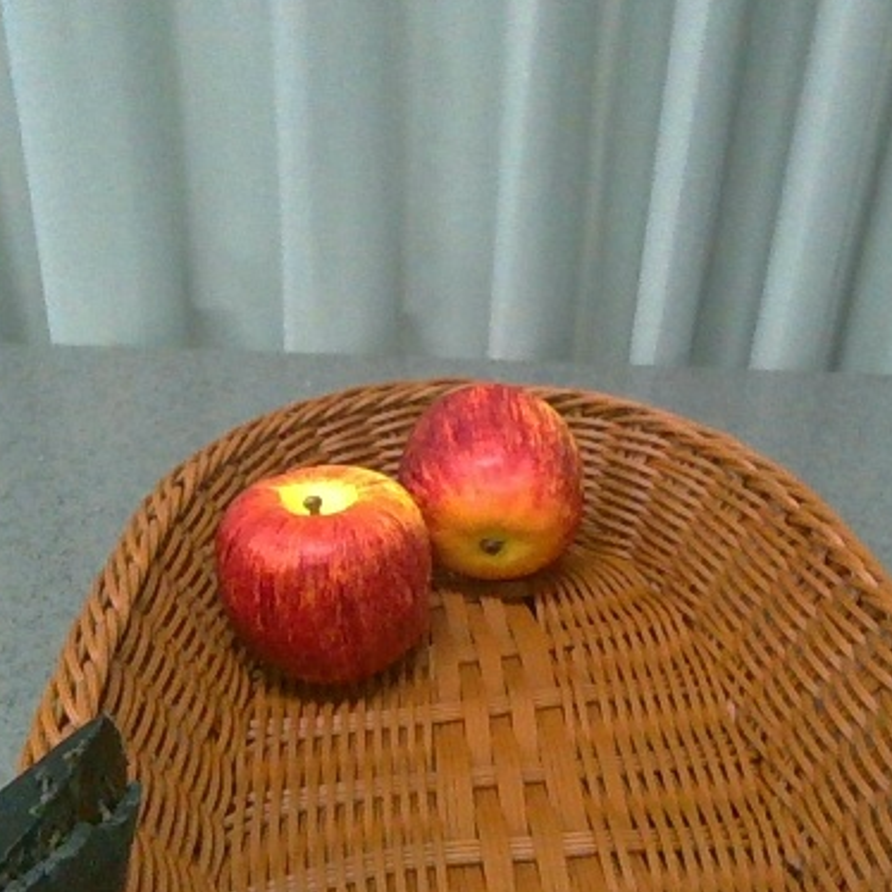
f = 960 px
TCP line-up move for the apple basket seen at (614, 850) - 4.5 cm right / 14.1 cm down
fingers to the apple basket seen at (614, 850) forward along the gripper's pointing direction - 10.8 cm
